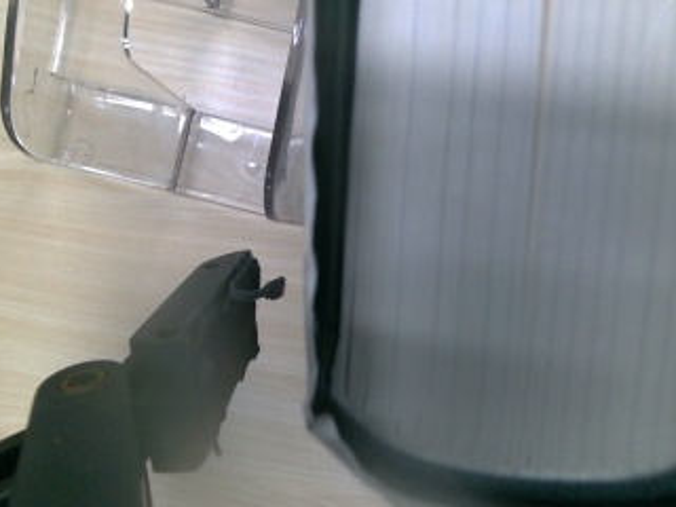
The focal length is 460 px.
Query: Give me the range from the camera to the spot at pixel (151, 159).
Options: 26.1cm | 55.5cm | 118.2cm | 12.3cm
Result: 26.1cm
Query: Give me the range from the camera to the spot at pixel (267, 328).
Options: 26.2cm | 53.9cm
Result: 26.2cm
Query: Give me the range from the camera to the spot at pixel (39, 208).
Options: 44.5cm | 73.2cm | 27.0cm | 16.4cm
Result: 27.0cm
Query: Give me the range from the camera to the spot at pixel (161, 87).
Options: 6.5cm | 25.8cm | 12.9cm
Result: 25.8cm
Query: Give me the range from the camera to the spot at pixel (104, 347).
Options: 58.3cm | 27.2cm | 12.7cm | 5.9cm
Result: 27.2cm
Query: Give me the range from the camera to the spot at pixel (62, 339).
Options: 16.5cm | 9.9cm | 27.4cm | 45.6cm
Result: 27.4cm
